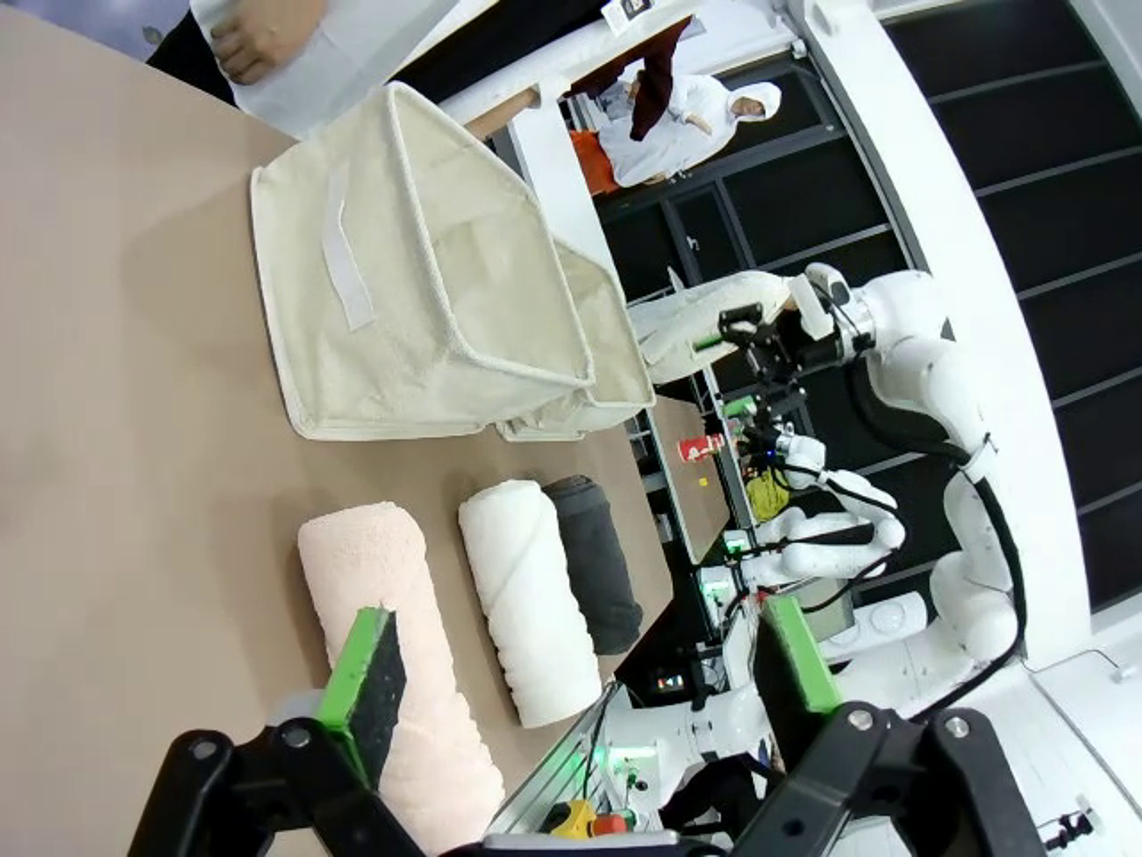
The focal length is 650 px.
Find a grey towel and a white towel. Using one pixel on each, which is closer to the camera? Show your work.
Grey towel: at (596, 563), depth ≈ 69.7 cm
White towel: at (509, 522), depth ≈ 53.7 cm
Comparison: 53.7 < 69.7
Closer to the camera: white towel
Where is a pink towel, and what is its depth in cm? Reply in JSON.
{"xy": [363, 554], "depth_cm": 34.7}
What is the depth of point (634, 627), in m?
0.707
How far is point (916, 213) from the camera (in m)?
3.490
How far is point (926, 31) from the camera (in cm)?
327.0
